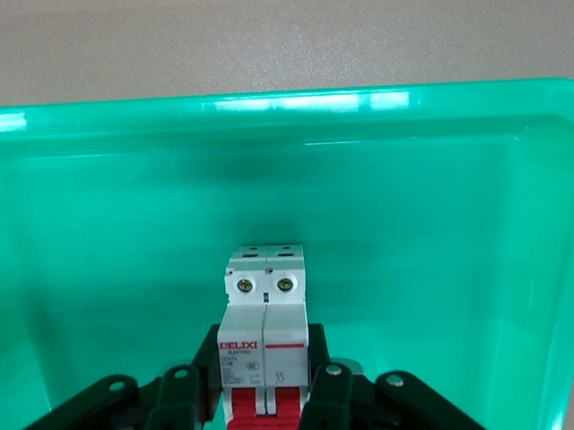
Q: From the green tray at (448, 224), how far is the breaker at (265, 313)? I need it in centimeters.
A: Somewhere around 11.2 cm.
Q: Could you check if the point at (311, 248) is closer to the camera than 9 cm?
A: No
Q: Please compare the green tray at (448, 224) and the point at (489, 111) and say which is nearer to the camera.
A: The point at (489, 111) sits closer.
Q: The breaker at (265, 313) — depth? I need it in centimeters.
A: The breaker at (265, 313) sits about 15.1 cm away.
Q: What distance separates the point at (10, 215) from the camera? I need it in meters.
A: 0.189 m from the camera.
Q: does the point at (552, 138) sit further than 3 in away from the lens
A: Yes
